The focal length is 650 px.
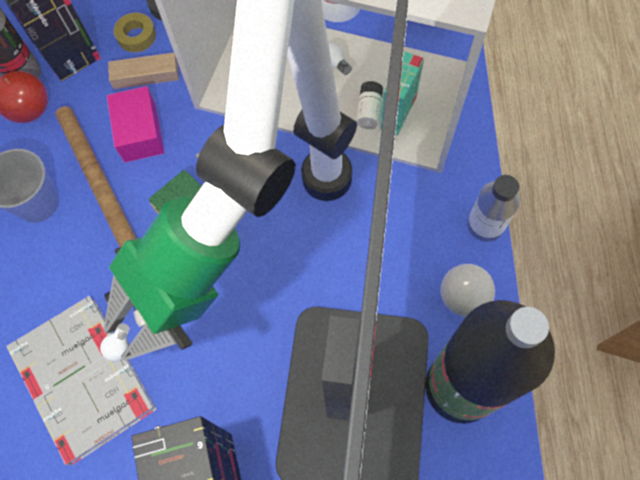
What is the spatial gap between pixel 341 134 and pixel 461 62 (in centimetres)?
32.0

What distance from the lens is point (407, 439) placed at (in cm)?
77.1

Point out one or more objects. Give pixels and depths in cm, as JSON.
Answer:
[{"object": "battery", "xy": [369, 105], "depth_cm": 90.8}, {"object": "ball", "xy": [466, 288], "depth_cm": 78.1}]

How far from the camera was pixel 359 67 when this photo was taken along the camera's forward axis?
0.972 m

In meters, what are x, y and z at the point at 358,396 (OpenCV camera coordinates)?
(0.022, 0.087, 0.361)

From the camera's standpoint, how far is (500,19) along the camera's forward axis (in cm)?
207.2

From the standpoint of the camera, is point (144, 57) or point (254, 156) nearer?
point (254, 156)

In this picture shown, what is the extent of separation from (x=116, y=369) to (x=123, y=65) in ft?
1.495

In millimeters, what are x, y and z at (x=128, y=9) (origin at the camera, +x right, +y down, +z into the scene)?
(-307, -369, 1035)

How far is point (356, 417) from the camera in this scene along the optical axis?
1.170 ft

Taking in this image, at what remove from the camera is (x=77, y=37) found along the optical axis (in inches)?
37.01

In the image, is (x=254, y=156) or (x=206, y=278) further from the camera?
(x=206, y=278)

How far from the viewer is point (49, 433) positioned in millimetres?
794

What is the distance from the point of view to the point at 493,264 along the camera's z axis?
860 millimetres

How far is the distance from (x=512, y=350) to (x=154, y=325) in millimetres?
303

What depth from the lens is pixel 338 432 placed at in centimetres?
77.6

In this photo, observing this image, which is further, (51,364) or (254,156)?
(51,364)

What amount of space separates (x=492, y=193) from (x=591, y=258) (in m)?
1.124
